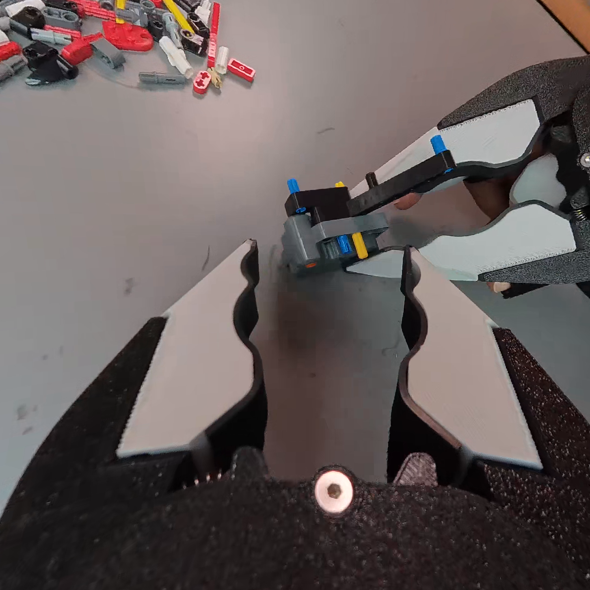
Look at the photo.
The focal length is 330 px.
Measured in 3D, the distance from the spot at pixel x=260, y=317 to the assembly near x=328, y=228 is 5.6 cm.
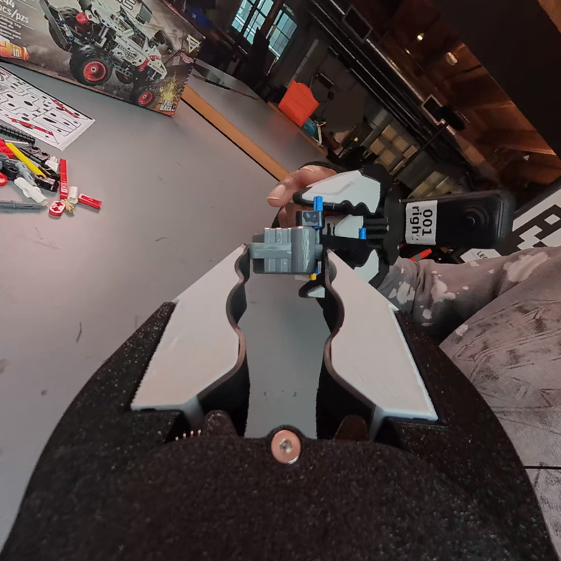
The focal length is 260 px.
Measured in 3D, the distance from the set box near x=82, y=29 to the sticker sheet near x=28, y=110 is 14.2 cm.
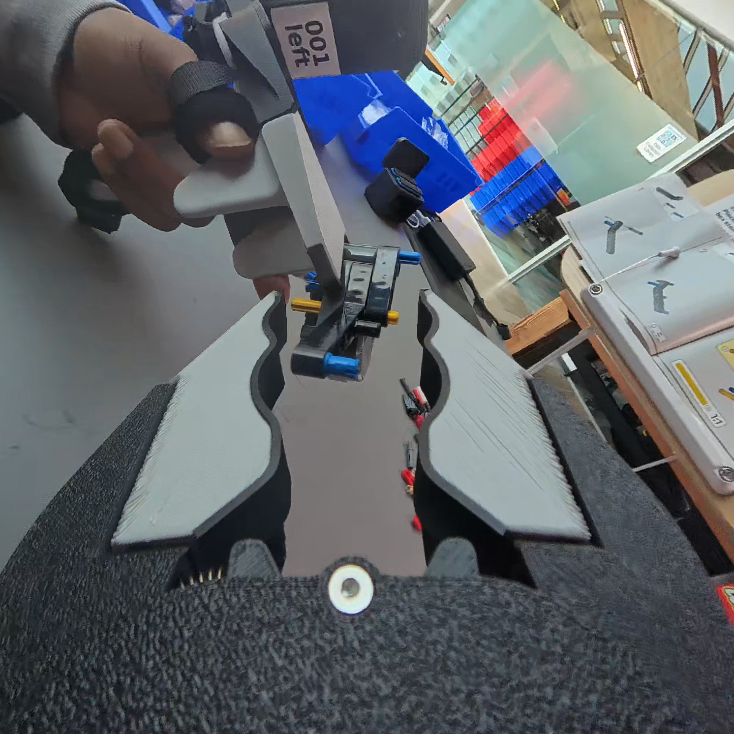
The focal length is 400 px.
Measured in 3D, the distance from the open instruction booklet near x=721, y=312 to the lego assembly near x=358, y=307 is 41.3 cm.
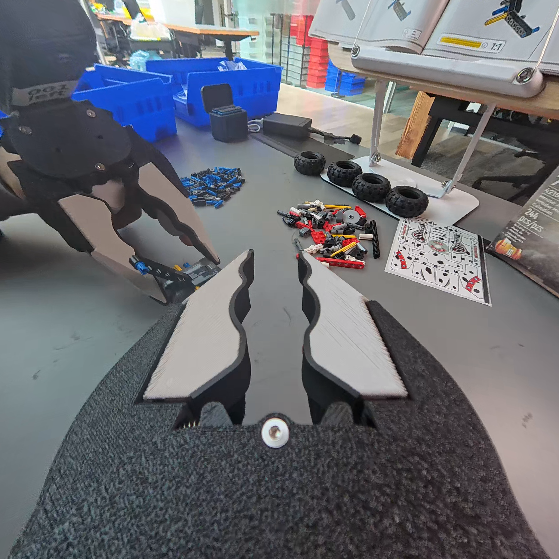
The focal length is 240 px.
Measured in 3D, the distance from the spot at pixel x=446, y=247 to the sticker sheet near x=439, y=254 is 1.9 cm.
